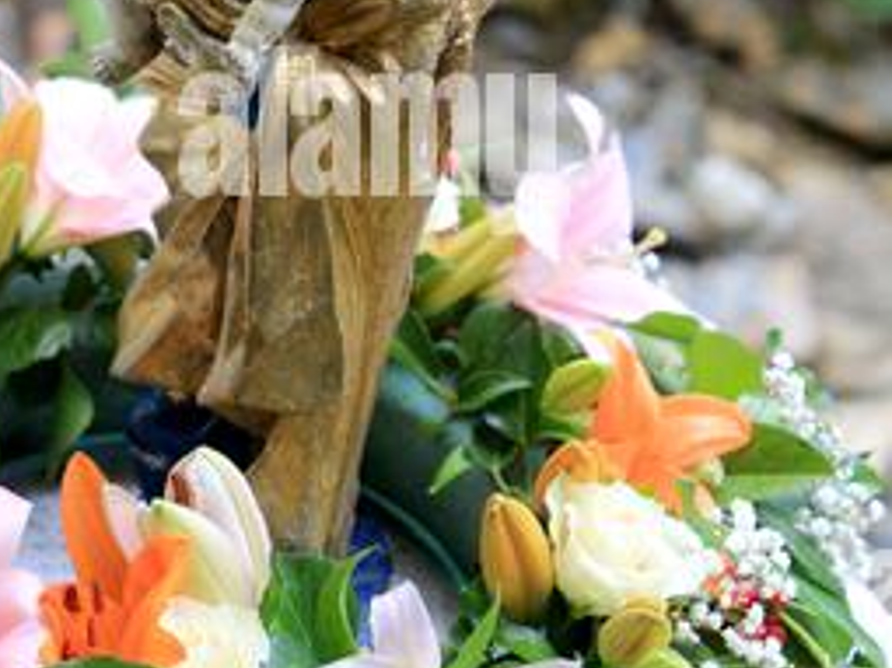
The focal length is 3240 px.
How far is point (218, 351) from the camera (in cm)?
167.8
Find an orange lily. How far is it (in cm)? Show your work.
Position in the image: (110, 582)
Opposite edges: (78, 456), (127, 659)
Span in the image = sqrt((127 - 78)^2 + (659 - 456)^2) = 209 px
Actual span: about 10.2 cm
Distance = focal length * actual span / span in the image = 3240 * 10.2 / 209 = 158.1 cm
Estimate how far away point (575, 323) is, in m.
1.824
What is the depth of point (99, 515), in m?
1.600
